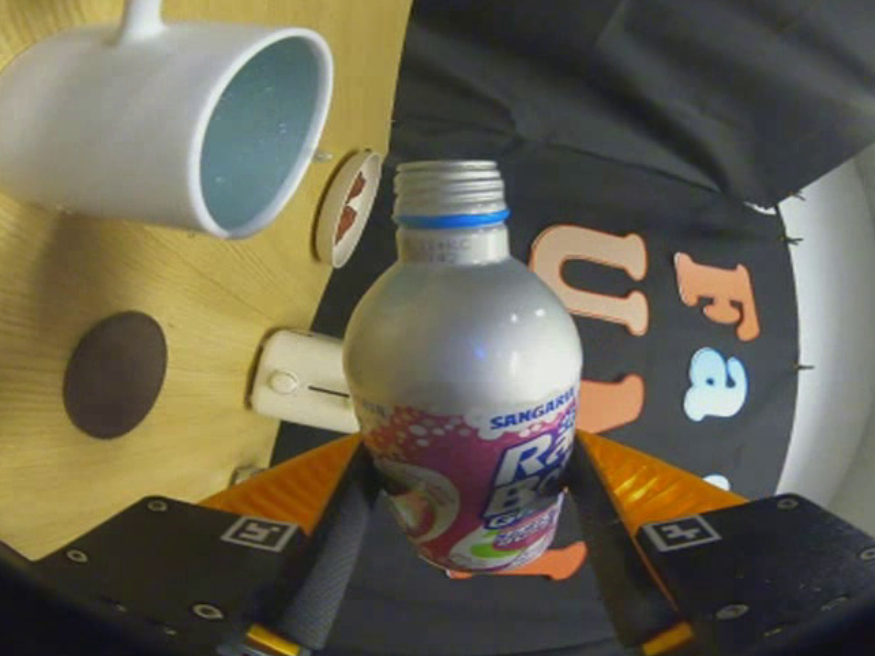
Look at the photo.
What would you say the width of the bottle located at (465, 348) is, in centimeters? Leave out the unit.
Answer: 5.9
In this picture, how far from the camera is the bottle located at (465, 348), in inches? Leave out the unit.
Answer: 3.8
